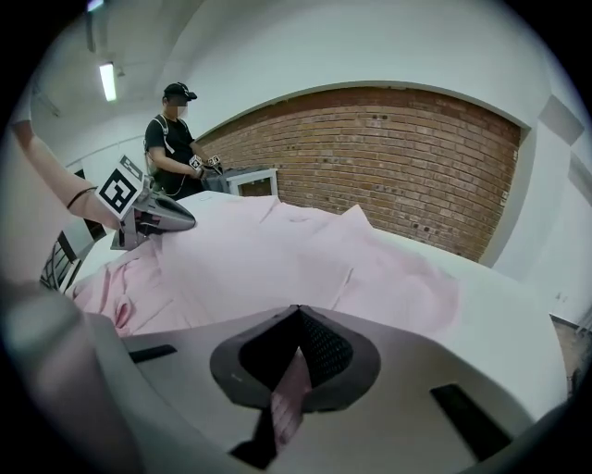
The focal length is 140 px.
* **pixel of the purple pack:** Not in view.
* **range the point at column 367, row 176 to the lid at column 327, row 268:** Not in this picture.
